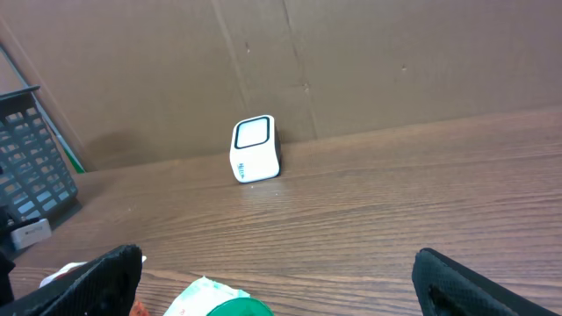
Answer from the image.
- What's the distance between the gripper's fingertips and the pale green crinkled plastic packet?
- about 23.8 centimetres
